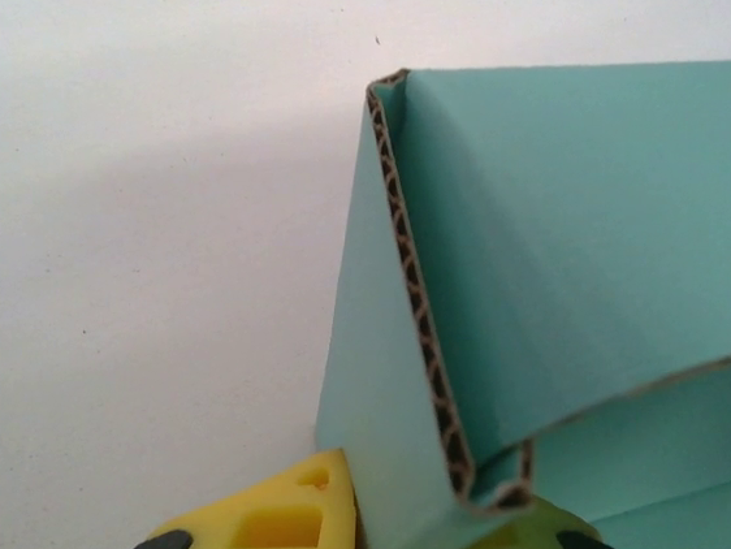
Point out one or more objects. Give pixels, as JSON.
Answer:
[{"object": "box", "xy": [584, 236]}]

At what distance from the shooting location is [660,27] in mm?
241

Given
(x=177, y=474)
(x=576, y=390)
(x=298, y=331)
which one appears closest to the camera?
(x=576, y=390)

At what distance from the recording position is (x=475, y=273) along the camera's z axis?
0.062 meters

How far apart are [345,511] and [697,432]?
0.120 m

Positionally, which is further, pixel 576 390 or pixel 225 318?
pixel 225 318

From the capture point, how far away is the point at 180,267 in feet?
0.477

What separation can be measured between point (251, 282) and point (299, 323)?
1.8 centimetres

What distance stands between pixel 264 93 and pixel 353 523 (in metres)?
0.153

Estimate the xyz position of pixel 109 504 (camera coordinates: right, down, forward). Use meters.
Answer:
(-0.059, 0.053, 0.116)

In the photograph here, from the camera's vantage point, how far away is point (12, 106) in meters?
0.159

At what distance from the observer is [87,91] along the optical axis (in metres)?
0.167

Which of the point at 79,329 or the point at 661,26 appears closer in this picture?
the point at 79,329

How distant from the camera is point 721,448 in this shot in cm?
14.0

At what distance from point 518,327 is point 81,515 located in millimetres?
112

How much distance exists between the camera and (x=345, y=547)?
61 mm

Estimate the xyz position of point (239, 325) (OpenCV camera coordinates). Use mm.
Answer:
(-35, 14, 141)

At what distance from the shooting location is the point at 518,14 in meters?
0.226
